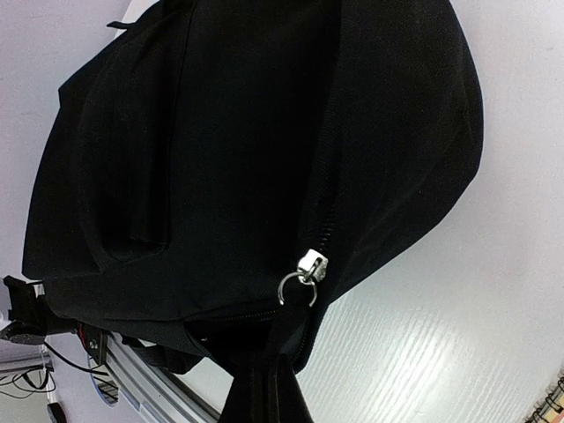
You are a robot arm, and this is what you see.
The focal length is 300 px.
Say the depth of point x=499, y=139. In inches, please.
Maybe 5.9 inches.
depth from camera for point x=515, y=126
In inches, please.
About 5.6 inches.
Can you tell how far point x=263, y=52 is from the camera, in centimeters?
14.9 centimeters from the camera.
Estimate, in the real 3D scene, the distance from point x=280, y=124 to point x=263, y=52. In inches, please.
It's about 1.8 inches.
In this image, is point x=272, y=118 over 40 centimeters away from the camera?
No.
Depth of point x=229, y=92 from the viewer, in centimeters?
Around 15.2 centimeters.
